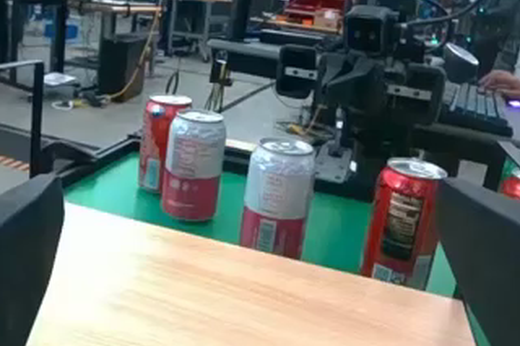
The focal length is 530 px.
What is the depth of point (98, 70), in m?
4.698
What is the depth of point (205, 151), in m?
0.586
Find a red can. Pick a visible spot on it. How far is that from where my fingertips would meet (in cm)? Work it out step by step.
Where the fingertips would meet: at (251, 199), depth ≈ 11.0 cm
Red can: at (163, 104), depth ≈ 65.5 cm
Forward = object depth - fingertip depth = 65.5 - 11.0 = 54.5 cm
Right of the fingertips ≈ -5.9 cm
Down from the fingertips ≈ -2.2 cm
Straight-line distance = sqrt(forward^2 + right^2 + down^2) = sqrt(54.5^2 + (-5.9)^2 + (-2.2)^2) = 54.9 cm
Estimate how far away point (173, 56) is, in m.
5.641
